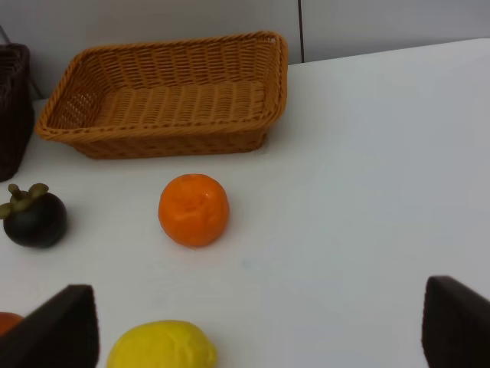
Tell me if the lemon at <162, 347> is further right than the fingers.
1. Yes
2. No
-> 2
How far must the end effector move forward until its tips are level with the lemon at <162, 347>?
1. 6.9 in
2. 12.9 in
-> 1
